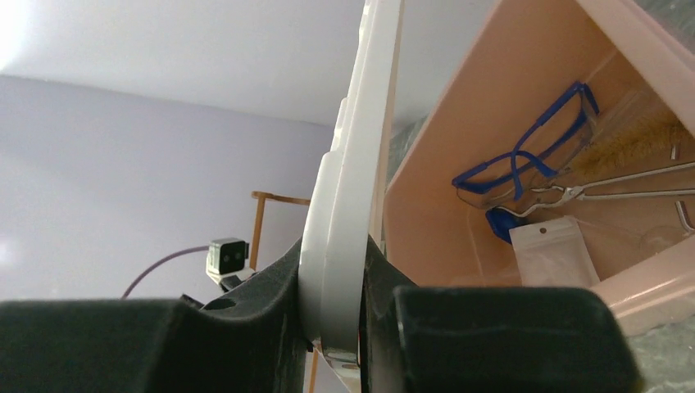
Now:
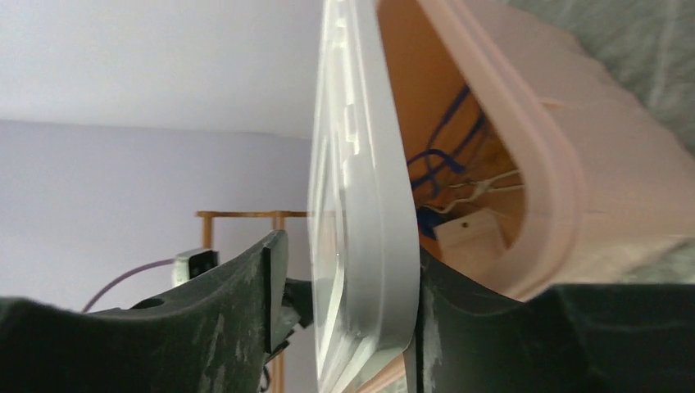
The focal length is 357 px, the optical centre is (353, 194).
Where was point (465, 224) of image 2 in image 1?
[542, 230]
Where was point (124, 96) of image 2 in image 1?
[199, 73]
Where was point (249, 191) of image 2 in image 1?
[299, 179]
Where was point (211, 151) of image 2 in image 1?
[267, 136]
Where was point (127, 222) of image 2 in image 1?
[183, 194]
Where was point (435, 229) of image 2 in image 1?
[511, 232]
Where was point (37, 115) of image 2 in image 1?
[116, 85]
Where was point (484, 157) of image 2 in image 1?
[579, 163]
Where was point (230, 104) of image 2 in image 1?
[297, 91]
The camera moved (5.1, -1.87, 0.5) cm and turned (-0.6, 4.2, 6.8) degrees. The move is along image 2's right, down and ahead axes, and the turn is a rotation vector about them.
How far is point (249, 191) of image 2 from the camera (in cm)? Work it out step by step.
Same point in image 1: (299, 179)
Lens distortion: small
Without the rotation = (299, 179) rotated by (0.6, -4.2, -6.8) degrees = (270, 183)
Shift in x = 270 - 249 = 21 px
Pixels from centre = 270 - 353 = -83 px
Depth = (focal length * move right - pixels from centre * move ahead) / shift = (357 * 5.1 - (-83) * 0.5) / 21 = (1820.7 - (-41.5)) / 21 = 1862.2 / 21 = 88.7 cm
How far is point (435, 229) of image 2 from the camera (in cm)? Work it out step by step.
Same point in image 1: (511, 232)
Lens distortion: small
Without the rotation = (511, 232) rotated by (0.6, -4.2, -6.8) degrees = (484, 210)
Shift in x = 484 - 435 = 49 px
Pixels from centre = 484 - 353 = 131 px
Depth = (focal length * move right - pixels from centre * move ahead) / shift = (357 * 5.1 - 131 * 0.5) / 49 = (1820.7 - 65.5) / 49 = 1755.2 / 49 = 35.8 cm
